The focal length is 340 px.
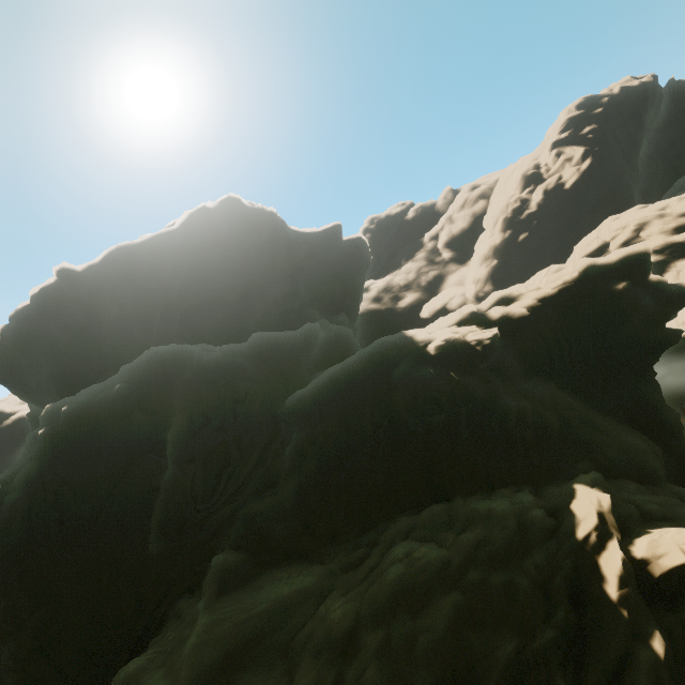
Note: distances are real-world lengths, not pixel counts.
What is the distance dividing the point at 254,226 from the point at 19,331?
2895 cm

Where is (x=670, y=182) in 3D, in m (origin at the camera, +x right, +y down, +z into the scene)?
(57.53, -28.06, 60.06)

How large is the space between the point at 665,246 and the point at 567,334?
1107 inches

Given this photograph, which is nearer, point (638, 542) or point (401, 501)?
point (638, 542)

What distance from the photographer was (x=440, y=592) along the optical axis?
472 inches

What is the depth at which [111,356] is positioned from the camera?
38281 mm

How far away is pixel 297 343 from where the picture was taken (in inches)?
1115

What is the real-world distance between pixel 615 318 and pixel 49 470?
109 feet

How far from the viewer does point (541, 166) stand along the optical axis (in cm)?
6538

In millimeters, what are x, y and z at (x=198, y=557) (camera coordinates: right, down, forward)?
(-8695, 12962, 20688)

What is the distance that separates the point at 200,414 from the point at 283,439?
569 cm

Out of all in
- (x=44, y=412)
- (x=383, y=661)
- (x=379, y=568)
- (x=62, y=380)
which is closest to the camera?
(x=383, y=661)

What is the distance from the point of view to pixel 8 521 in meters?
16.9

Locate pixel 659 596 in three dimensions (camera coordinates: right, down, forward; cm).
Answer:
(975, 781, 1052)

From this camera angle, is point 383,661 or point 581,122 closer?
point 383,661

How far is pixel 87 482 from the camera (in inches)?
709

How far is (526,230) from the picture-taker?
6338cm

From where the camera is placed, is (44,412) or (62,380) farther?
(62,380)

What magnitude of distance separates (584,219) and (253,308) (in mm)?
57835

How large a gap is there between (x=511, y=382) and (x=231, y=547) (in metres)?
18.3

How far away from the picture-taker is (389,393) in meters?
20.2

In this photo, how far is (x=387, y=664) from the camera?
10617mm

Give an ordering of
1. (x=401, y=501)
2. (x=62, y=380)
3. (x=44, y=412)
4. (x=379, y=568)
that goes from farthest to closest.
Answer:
(x=62, y=380), (x=44, y=412), (x=401, y=501), (x=379, y=568)
